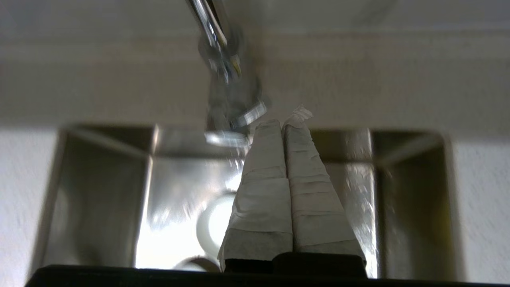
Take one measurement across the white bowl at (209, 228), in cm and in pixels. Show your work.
Physical size ≈ 11.0 cm
Endpoints: (204, 251), (219, 195)
Apparent size = √((219 − 204)² + (251 − 195)²) = 58 px
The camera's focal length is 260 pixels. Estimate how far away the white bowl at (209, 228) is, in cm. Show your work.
Distance from the camera = focal length × physical size ÷ apparent size = 260 × 11.0 ÷ 58 = 49.3 cm
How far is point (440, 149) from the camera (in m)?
0.311
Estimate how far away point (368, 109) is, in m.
0.319
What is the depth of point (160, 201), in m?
0.547
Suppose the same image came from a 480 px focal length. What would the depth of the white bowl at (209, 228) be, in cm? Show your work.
Distance from the camera = focal length × physical size ÷ apparent size = 480 × 11.0 ÷ 58 = 91.0 cm
